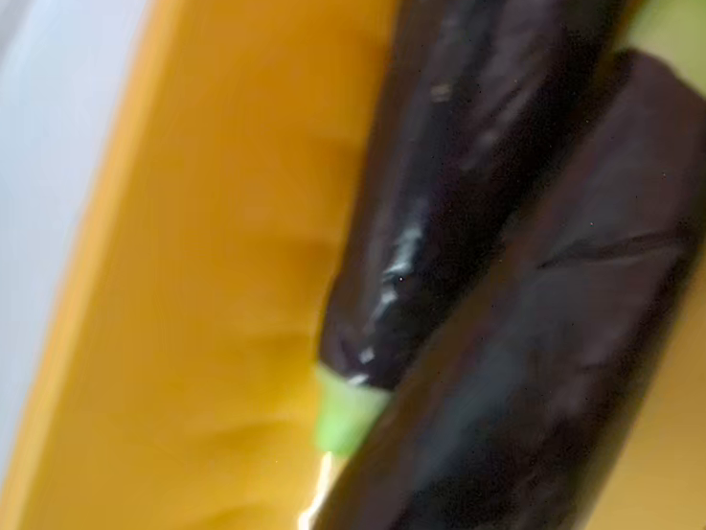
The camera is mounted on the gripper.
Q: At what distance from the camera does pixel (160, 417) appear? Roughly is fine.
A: Pixel (160, 417) sits about 14 cm away.
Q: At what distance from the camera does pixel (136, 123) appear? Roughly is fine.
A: Pixel (136, 123) sits about 12 cm away.
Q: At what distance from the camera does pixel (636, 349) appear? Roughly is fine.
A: Pixel (636, 349) sits about 11 cm away.
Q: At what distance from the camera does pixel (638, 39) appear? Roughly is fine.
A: Pixel (638, 39) sits about 11 cm away.
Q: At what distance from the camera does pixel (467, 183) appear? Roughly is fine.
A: Pixel (467, 183) sits about 12 cm away.
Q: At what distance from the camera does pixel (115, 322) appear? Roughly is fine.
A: Pixel (115, 322) sits about 13 cm away.
